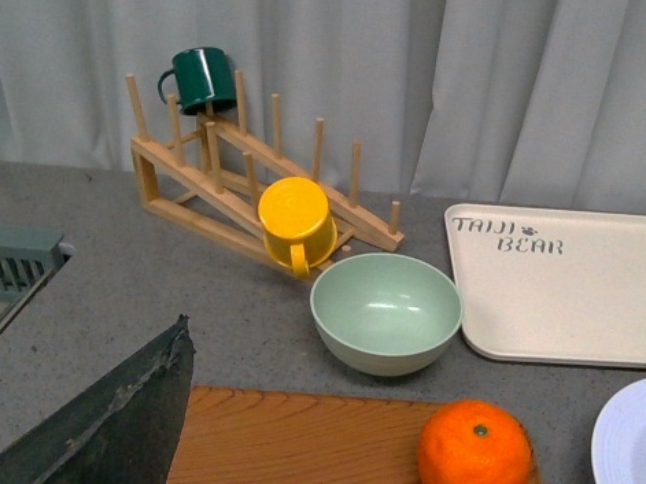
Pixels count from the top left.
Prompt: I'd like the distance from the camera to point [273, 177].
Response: 76 cm

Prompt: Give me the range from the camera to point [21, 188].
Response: 77 cm

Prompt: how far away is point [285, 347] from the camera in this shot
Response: 51 cm

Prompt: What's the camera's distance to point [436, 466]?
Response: 34 cm

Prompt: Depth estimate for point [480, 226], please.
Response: 70 cm

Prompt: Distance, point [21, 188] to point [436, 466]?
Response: 68 cm

